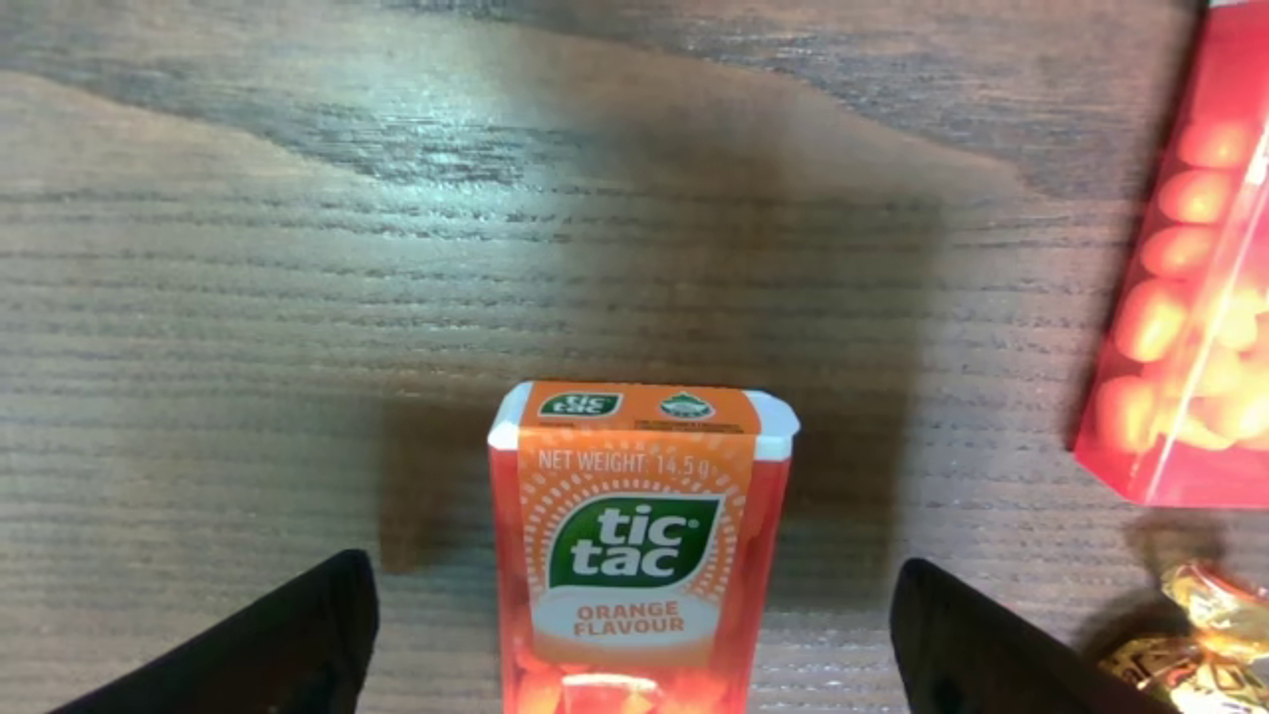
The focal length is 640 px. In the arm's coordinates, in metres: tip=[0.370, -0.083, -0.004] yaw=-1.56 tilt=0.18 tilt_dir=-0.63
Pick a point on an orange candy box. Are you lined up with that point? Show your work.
Orange candy box: pixel (1174, 429)
Going straight down, the gripper lands at: (622, 596)
Offset right in the picture ≈ 0.074 m
Offset up in the picture ≈ 0.028 m
Picture right, in the arm's axes = (cos(yaw), sin(yaw)) = (cos(-1.56), sin(-1.56)) = (0.011, -1.000)
Picture up, in the arm's axes = (-sin(yaw), cos(yaw)) = (1.000, 0.011)
Move = offset right * picture right + offset up * picture up = 0.074 * (0.011, -1.000) + 0.028 * (1.000, 0.011) = (0.029, -0.074) m
New position = tip + move = (0.370, -0.083) + (0.029, -0.074) = (0.399, -0.157) m
Length of the move = sqrt(0.029^2 + (-0.074)^2) = 0.079 m
Lined up (within 0.02 m)? 0.079 >= 0.02, so no
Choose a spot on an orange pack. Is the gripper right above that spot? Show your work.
Orange pack: pixel (641, 467)
Going straight down, the gripper lands at: (622, 596)
Offset right in the picture ≈ 0.002 m
Offset up in the picture ≈ 0.027 m
Picture right, in the arm's axes = (cos(yaw), sin(yaw)) = (cos(-1.56), sin(-1.56)) = (0.011, -1.000)
Picture up, in the arm's axes = (-sin(yaw), cos(yaw)) = (1.000, 0.011)
Move = offset right * picture right + offset up * picture up = 0.002 * (0.011, -1.000) + 0.027 * (1.000, 0.011) = (0.027, -0.002) m
New position = tip + move = (0.370, -0.083) + (0.027, -0.002) = (0.397, -0.085) m
Length of the move = sqrt(0.027^2 + (-0.002)^2) = 0.027 m
Lined up (within 0.02 m)? 0.027 >= 0.02, so no
